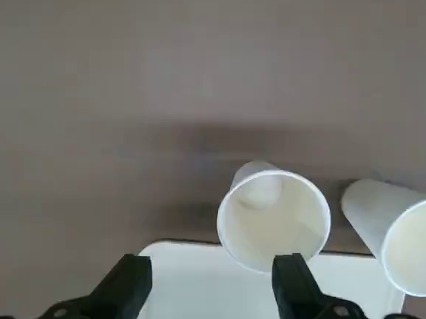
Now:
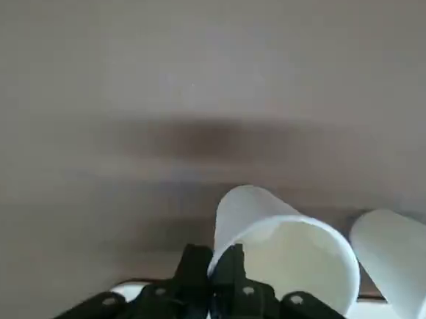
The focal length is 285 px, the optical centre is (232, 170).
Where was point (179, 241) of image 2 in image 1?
[201, 208]
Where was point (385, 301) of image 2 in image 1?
[373, 256]
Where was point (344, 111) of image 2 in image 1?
[331, 98]
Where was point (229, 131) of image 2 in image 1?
[239, 118]
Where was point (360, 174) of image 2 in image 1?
[347, 150]
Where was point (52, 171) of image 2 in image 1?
[101, 153]
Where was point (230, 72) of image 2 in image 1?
[238, 71]
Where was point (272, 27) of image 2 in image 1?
[271, 33]
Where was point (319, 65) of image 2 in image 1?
[309, 62]
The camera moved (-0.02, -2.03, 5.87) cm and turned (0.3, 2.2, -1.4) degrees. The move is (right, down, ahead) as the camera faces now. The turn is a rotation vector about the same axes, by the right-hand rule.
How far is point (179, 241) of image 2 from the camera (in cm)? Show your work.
Same point in image 1: (201, 208)
Lens distortion: small
Corrected for the turn = (201, 208) rotated by (-0.3, -2.2, 1.4) degrees = (189, 209)
Disparity in y = 209 - 241 = -32 px
Pixels from centre = 209 - 170 = 39 px
Depth = (focal length * move down - pixels from centre * move ahead) / disparity = (285 * (-2.03) - 39 * 5.87) / (-32) = (-578.55 - 228.93) / (-32) = -807.48 / (-32) = 25.2 cm
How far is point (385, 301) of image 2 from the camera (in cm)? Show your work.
Same point in image 1: (373, 256)
Lens distortion: small
Corrected for the turn = (373, 256) rotated by (-0.3, -2.2, 1.4) degrees = (358, 259)
Disparity in y = 259 - 301 = -42 px
Pixels from centre = 259 - 170 = 89 px
Depth = (focal length * move down - pixels from centre * move ahead) / disparity = (285 * (-2.03) - 89 * 5.87) / (-42) = (-578.55 - 522.43) / (-42) = -1100.98 / (-42) = 26.2 cm
